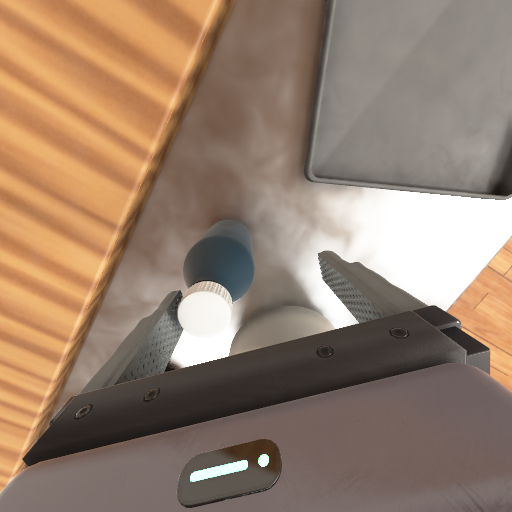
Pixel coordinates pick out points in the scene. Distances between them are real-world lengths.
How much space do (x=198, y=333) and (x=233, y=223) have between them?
188mm

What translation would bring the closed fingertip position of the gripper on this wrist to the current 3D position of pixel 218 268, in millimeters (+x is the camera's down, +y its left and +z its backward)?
(-13, 26, 3)

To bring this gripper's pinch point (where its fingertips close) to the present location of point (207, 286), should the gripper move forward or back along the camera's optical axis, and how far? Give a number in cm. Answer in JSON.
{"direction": "back", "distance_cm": 3.5}

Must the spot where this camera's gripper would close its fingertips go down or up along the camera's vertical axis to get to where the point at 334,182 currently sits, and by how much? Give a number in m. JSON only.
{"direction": "up", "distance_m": 0.122}

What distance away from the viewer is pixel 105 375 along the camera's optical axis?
0.324 ft

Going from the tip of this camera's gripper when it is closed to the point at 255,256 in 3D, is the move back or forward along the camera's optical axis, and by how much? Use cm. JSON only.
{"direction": "forward", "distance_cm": 18.1}

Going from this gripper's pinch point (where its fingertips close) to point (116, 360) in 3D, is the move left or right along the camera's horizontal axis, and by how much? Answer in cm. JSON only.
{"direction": "left", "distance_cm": 6.2}

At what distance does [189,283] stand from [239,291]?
0.042 metres

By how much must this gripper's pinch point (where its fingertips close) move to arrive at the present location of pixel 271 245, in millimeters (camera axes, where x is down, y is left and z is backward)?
(-39, -27, -177)

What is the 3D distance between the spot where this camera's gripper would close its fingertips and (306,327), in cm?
17.6

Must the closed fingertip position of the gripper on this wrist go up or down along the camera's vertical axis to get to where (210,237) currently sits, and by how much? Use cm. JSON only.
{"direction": "up", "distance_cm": 4.0}

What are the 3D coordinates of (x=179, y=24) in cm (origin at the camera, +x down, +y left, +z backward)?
(-26.7, 8.8, -26.7)

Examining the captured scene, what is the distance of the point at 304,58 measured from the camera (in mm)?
297

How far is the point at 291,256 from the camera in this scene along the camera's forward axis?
368 mm

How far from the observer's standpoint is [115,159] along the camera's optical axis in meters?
0.303

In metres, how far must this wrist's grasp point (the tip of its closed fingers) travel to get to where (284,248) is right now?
0.189

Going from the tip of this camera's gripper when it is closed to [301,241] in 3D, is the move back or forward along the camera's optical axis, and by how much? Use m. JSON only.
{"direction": "forward", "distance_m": 0.177}

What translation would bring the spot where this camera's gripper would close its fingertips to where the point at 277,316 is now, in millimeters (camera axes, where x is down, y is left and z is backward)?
(70, -36, -173)

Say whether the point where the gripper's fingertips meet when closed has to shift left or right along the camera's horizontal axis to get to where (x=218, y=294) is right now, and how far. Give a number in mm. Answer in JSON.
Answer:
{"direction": "left", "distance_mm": 20}

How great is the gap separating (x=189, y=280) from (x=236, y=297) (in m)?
0.042
